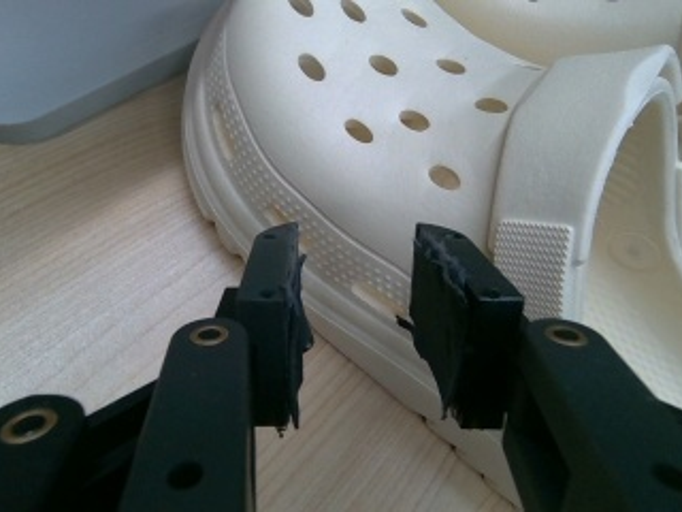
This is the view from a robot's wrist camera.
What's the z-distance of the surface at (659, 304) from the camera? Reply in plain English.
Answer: About 17.1 cm.
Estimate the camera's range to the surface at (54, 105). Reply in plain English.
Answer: The camera is 15.8 cm from the surface at (54, 105).
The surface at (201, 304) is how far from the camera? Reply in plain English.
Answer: 16.3 cm or so.
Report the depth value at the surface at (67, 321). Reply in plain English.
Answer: 14.7 cm or so.
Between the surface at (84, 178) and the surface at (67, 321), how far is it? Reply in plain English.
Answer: That's roughly 5.3 cm.
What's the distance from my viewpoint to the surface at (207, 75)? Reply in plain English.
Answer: Somewhere near 15.3 cm.
